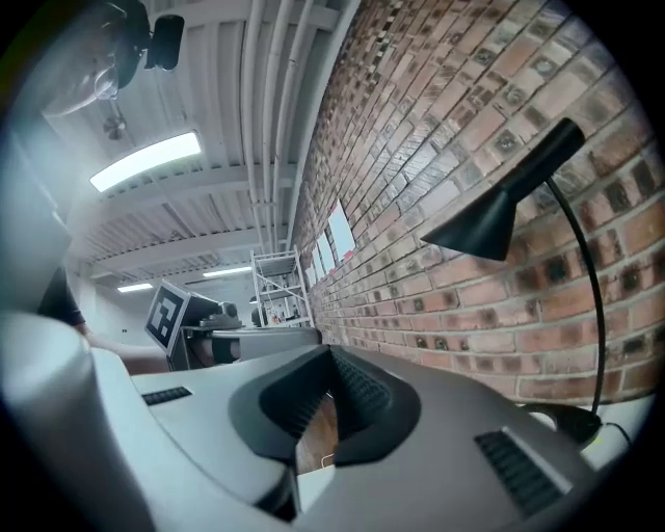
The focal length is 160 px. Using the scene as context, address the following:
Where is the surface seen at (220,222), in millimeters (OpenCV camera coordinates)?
(-2039, -780, 2480)

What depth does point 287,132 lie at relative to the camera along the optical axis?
4.427ft

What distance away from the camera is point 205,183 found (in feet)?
4.68

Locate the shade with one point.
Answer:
(499, 213)

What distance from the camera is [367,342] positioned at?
0.76 m

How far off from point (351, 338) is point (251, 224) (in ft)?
9.41

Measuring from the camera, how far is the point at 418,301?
17.32 inches

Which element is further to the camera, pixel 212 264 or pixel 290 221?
pixel 212 264

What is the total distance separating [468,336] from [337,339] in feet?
3.39

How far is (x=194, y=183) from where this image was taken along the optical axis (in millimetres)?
1385

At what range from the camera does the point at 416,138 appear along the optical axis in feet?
1.09

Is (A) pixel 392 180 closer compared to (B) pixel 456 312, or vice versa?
(B) pixel 456 312

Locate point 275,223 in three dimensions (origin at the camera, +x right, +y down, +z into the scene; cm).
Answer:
(-89.2, -66.0, 237.5)

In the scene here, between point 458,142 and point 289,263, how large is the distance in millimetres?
2263

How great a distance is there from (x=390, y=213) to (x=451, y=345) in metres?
0.44

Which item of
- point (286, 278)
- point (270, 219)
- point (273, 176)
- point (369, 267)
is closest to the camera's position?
point (369, 267)

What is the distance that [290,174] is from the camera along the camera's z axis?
1704 mm

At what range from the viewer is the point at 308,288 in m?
1.90
